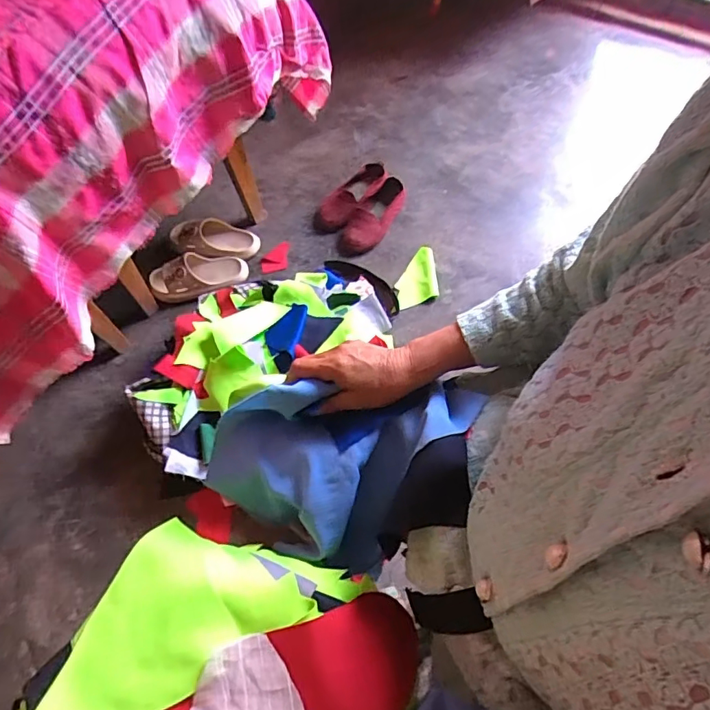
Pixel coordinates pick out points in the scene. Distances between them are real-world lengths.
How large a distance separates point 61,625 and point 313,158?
114.9cm

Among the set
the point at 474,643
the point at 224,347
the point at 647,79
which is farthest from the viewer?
the point at 647,79

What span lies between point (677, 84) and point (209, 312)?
1.52 metres

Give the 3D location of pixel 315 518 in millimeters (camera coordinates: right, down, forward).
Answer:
(-37, 154, 473)

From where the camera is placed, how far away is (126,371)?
108.4 cm

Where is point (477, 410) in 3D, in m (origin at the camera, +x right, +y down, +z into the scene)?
(0.114, 0.052, 0.465)

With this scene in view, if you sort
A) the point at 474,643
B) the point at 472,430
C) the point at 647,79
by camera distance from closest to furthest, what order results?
the point at 474,643 → the point at 472,430 → the point at 647,79

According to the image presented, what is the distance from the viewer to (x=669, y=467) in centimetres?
21.3

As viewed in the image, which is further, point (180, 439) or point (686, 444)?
point (180, 439)

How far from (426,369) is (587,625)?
264 millimetres

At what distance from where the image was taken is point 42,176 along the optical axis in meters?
0.68

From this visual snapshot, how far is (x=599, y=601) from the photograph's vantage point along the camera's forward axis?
0.803 ft

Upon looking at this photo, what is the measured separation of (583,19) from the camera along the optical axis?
1.49 metres

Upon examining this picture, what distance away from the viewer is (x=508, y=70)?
1468 mm

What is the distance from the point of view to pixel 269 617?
1.402ft

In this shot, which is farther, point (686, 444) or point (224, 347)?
point (224, 347)

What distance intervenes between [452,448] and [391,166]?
3.259 feet

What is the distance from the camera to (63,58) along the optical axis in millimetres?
636

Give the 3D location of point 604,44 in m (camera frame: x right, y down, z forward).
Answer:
(0.737, -0.918, 1.482)

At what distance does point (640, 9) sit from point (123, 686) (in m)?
1.97

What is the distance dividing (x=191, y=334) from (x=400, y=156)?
0.73 metres

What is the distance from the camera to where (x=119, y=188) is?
30.20 inches

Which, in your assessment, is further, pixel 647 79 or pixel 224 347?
pixel 647 79
